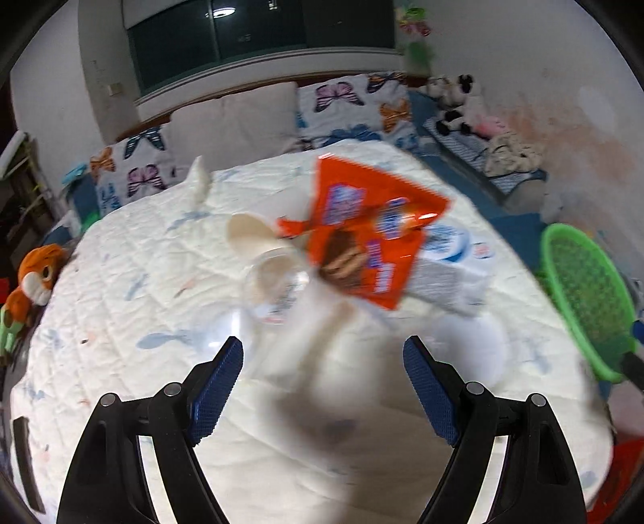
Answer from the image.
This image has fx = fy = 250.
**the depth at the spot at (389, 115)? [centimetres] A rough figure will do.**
92 centimetres

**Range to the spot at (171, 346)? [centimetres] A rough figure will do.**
20 centimetres

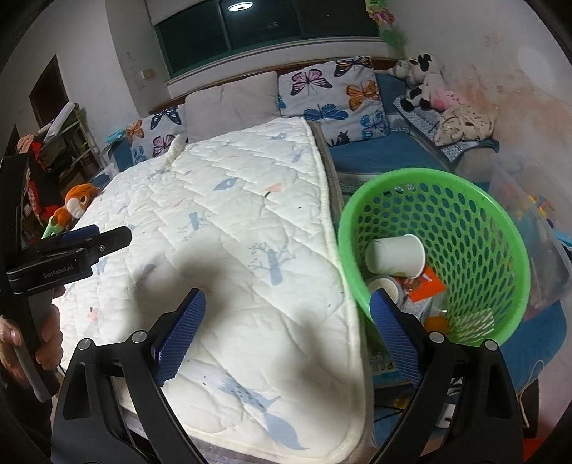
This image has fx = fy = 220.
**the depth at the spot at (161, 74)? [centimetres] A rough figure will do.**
145 centimetres

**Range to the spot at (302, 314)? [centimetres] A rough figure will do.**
18 centimetres

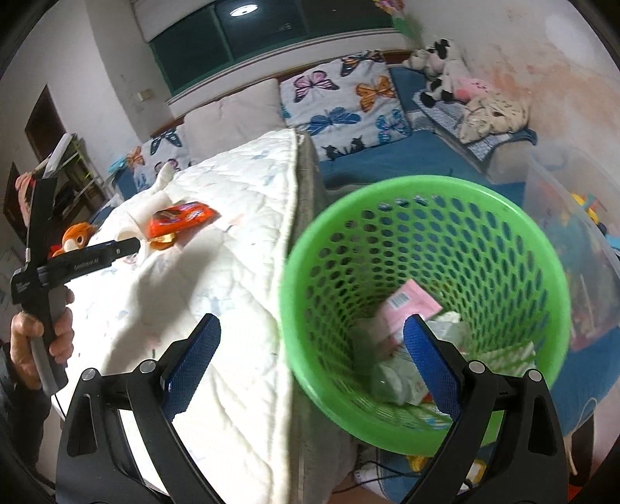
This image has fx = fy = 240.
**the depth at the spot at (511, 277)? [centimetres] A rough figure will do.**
20 centimetres

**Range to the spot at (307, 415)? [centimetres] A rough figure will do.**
14 centimetres

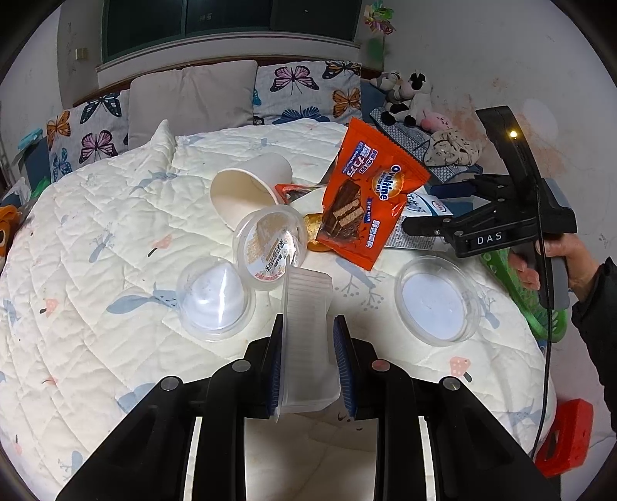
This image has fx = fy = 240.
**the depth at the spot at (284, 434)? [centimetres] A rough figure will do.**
13 centimetres

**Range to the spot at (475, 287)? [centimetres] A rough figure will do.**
22 centimetres

